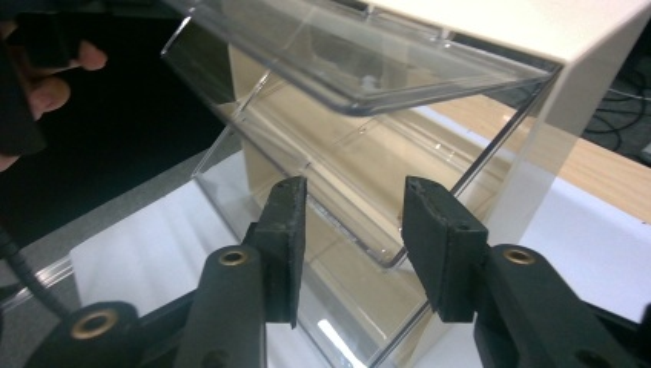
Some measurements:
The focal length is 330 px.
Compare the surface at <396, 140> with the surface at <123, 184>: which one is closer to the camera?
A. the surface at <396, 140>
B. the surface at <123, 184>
A.
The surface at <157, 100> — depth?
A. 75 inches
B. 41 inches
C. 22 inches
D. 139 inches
B.
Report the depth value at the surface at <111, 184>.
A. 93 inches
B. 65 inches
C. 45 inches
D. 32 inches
C.
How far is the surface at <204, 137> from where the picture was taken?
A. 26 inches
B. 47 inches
B.
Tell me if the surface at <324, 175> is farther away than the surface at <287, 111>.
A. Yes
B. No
B.
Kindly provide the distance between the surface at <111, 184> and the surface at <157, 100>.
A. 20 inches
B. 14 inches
B.
